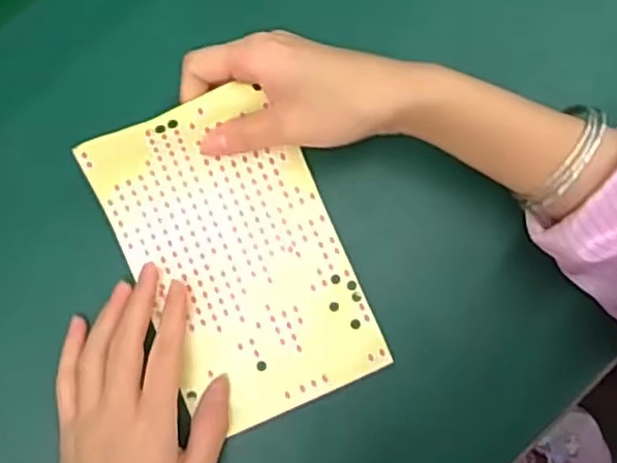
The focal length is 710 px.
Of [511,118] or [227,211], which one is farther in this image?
[227,211]

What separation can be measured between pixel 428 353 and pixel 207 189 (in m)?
0.16

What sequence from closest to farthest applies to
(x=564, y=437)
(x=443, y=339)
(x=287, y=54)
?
(x=287, y=54), (x=443, y=339), (x=564, y=437)

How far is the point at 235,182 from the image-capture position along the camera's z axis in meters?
0.41

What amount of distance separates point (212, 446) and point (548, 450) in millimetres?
316

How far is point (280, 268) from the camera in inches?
16.12

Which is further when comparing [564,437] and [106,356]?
[564,437]

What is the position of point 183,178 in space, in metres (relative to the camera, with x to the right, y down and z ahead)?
(-0.071, -0.030, 0.404)

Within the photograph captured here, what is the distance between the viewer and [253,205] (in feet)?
1.35

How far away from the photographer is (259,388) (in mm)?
399

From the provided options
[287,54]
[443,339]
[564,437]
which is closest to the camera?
[287,54]

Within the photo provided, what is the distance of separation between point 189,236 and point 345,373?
11.8 centimetres

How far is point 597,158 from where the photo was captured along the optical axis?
35.7 cm

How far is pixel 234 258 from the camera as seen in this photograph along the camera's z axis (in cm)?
40.9

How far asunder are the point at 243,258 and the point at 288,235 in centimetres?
3.0

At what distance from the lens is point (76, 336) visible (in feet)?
1.27

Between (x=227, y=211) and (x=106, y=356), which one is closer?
(x=106, y=356)

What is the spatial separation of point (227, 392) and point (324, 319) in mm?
67

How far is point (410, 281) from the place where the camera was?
407 millimetres

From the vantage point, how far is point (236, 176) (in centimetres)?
41.0

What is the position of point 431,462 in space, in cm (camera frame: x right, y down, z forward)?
(7.0, 13.2, 40.5)

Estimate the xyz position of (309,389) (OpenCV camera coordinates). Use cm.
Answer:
(0.1, 8.8, 39.9)

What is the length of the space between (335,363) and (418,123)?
141 mm
